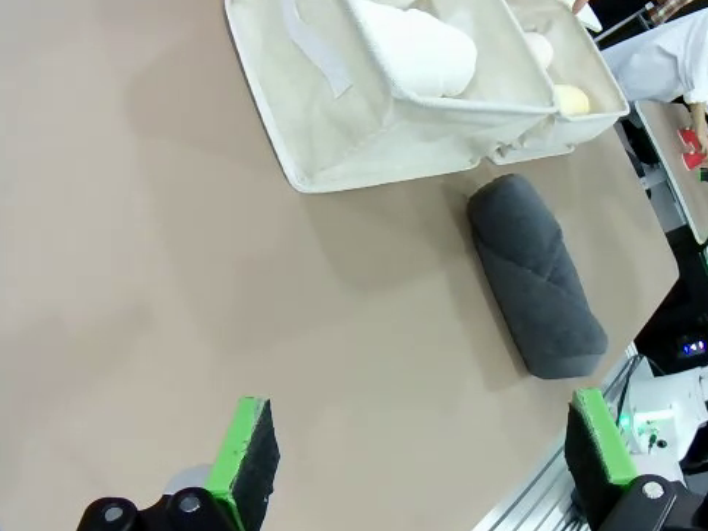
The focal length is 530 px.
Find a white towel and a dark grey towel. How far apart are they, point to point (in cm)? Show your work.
White towel: pixel (422, 45), depth ≈ 49.8 cm
Dark grey towel: pixel (535, 274), depth ≈ 51.3 cm
Offset across the image ≈ 25.3 cm
Depth offset = 51.3 - 49.8 = 1.5 cm
Total distance = √(offset across the image² + depth offset²) = √(25.3² + 1.5²) = 25.3 cm
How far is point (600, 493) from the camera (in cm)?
10.4
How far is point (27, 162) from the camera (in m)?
0.275
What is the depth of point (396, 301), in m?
0.461
